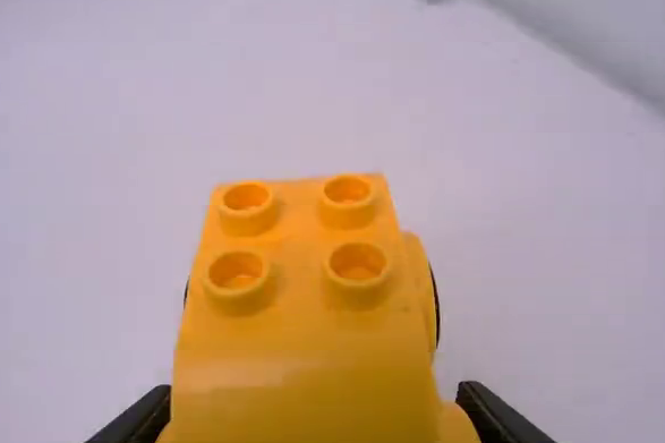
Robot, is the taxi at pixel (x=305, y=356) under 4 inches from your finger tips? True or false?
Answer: true
